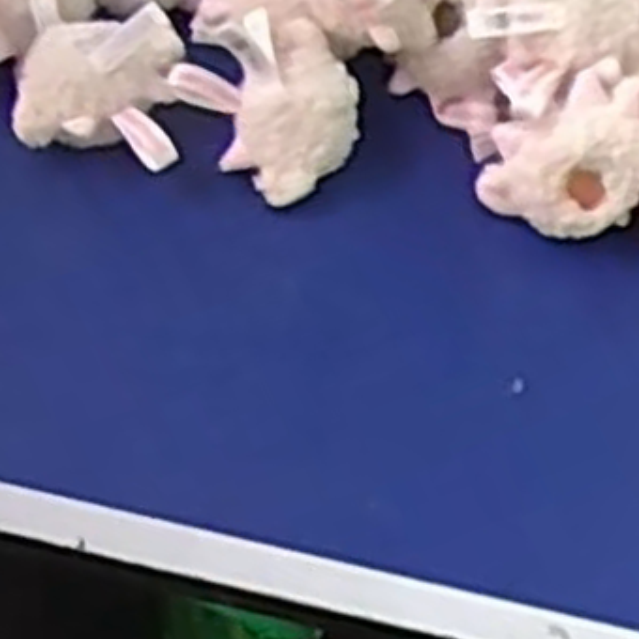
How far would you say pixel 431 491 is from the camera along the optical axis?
0.52 metres

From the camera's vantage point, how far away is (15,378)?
20.93 inches

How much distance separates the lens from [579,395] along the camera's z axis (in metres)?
0.55

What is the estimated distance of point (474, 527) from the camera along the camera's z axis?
0.51 m

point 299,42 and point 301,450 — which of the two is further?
point 299,42

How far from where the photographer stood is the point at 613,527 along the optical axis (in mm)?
515

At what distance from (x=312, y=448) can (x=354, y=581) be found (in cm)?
5.7

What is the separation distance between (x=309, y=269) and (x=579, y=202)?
0.361ft

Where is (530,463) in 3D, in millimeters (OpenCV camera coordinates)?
(79, 54, 532)

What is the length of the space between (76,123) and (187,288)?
0.09 m

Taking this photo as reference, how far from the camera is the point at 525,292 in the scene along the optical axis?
0.57 m

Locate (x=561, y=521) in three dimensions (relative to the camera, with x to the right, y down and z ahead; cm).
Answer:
(8.7, 7.3, 51.7)

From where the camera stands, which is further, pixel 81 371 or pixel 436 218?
pixel 436 218

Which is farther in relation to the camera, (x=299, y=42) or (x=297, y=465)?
(x=299, y=42)

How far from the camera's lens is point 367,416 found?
535mm

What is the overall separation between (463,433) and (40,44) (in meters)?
0.24

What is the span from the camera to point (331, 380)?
1.785ft

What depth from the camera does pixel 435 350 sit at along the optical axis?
556 mm

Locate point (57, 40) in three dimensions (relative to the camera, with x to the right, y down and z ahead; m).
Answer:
(-0.110, -0.116, 0.596)

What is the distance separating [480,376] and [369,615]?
111 millimetres

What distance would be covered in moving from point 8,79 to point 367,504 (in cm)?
24.2
